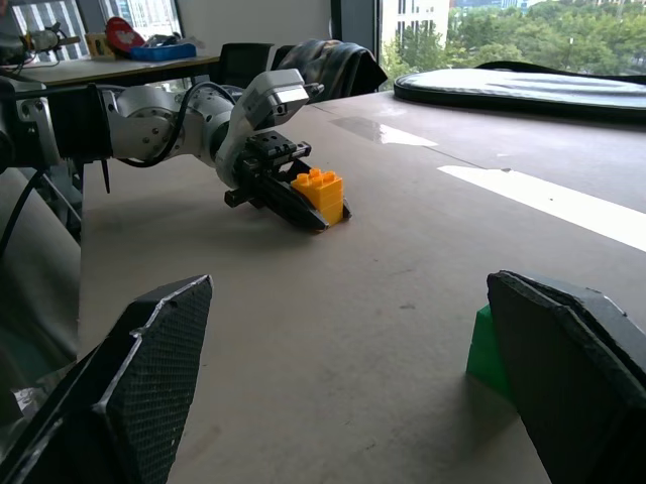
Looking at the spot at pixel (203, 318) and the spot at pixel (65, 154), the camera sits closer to the spot at pixel (203, 318).
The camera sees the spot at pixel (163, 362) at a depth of seven centimetres.
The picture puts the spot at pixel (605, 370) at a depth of six centimetres.
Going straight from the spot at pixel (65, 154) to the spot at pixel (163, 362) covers thirty-four centimetres.
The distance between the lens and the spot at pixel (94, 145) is thirty-four centimetres.
